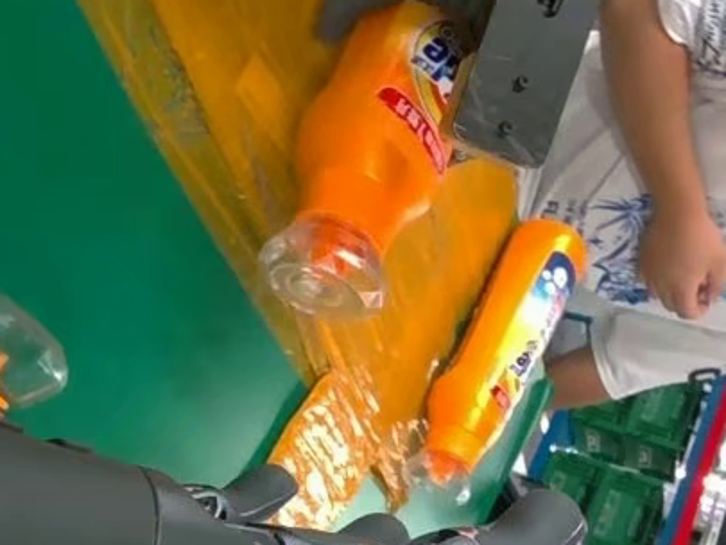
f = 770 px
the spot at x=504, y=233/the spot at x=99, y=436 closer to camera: the spot at x=99, y=436
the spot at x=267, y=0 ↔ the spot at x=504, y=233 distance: 388 mm
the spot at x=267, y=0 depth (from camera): 399 mm
